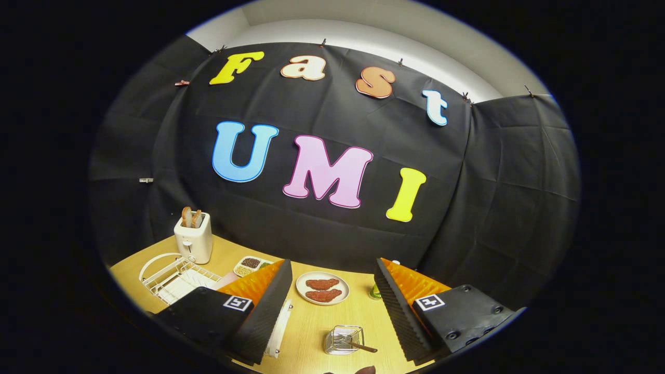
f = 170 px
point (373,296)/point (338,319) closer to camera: point (338,319)
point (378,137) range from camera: 743 mm
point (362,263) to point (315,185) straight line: 500 mm
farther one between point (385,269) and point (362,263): point (362,263)
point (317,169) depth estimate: 714 mm
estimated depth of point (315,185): 719 mm
